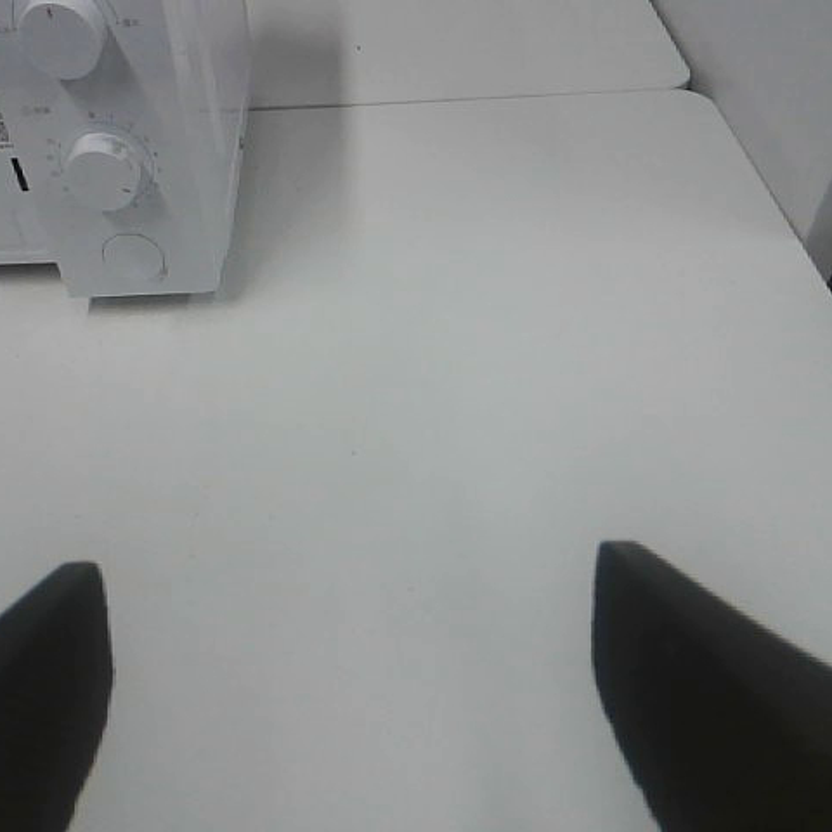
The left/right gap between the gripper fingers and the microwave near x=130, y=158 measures 0.098 metres left.
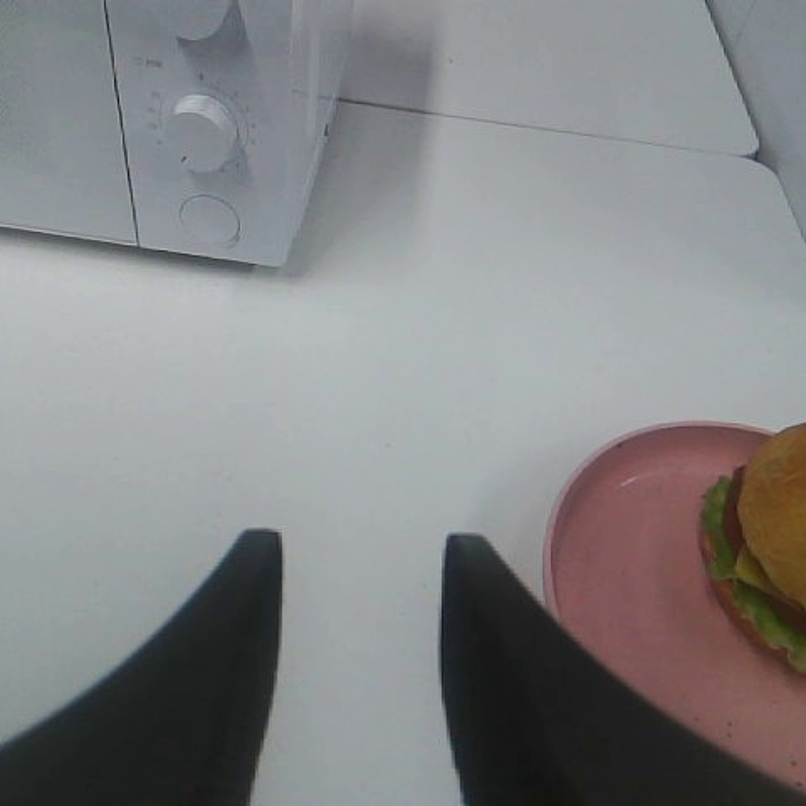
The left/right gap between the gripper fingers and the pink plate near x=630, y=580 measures 0.125 metres right.
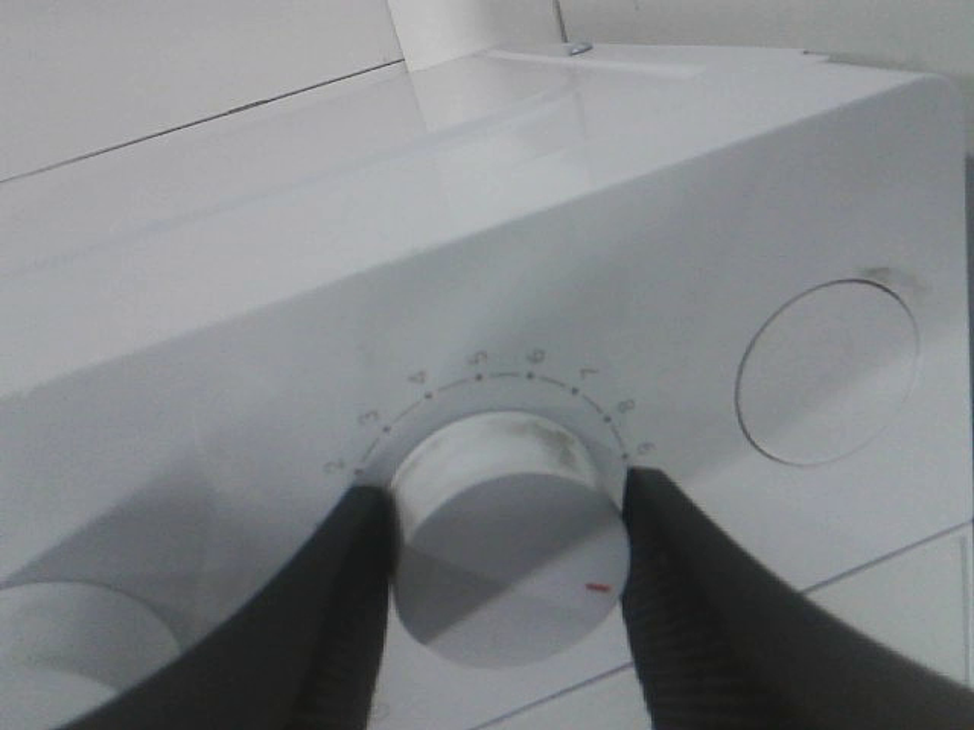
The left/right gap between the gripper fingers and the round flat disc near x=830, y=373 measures 0.060 metres right.
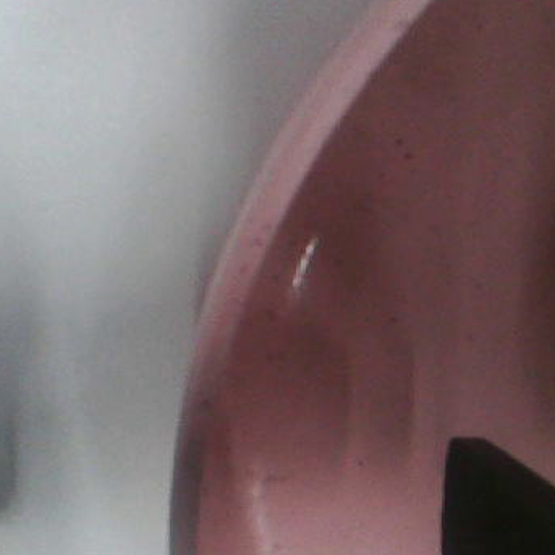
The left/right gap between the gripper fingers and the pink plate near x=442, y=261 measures 0.037 metres right.
